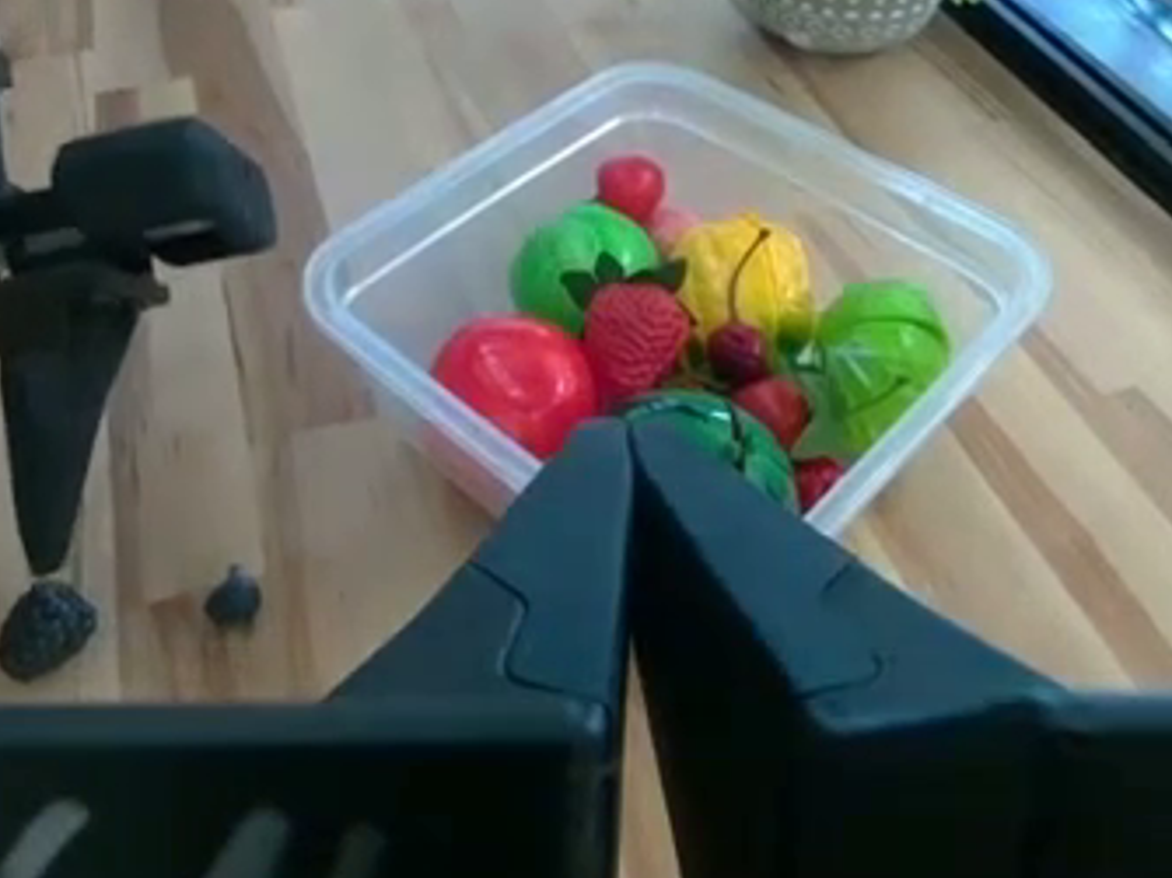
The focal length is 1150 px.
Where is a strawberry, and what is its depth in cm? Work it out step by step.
Pixel: (634, 316)
Opposite edges: (581, 341), (685, 310)
Span in the image = √((685 - 581)² + (341 - 310)²) = 109 px
True span ≈ 3.4 cm
Depth = focal length × true span / span in the image = 1150 × 3.4 / 109 = 35.9 cm
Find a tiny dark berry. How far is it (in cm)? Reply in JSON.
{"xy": [43, 634], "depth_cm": 31.4}
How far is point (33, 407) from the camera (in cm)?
30.0
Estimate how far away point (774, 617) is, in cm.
6.7
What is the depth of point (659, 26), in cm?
56.0
